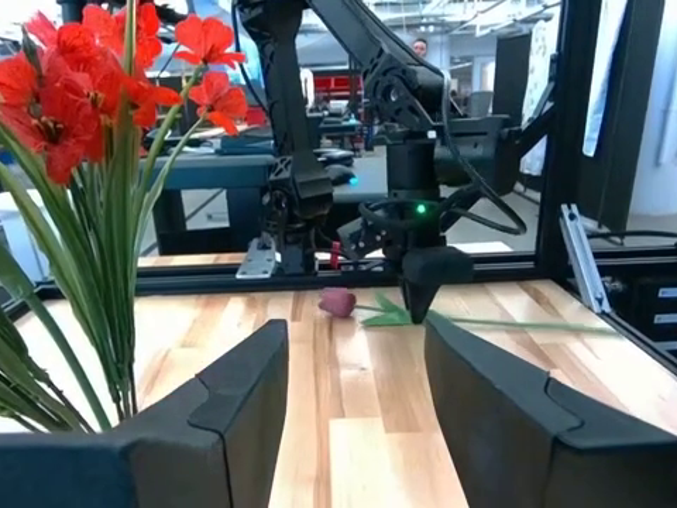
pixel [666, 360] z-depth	45.0 cm
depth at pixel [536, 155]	61.3 cm
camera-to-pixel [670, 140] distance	329.1 cm
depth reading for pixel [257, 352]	8.5 cm
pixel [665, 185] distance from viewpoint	337.7 cm
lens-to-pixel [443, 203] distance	46.2 cm
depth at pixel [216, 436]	5.6 cm
